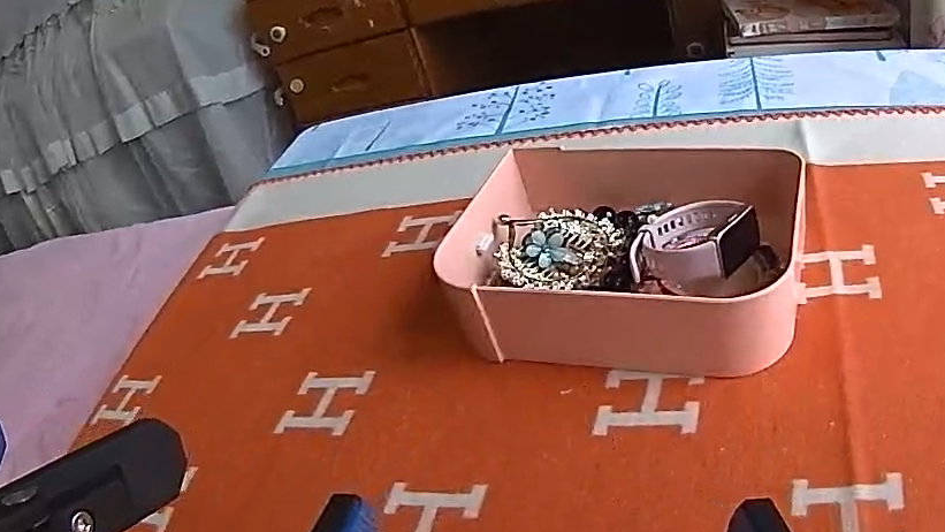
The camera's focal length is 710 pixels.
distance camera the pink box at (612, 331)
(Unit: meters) Its depth is about 0.319 meters.
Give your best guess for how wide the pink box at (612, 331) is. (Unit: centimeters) About 18.9 centimeters, judging by the image.
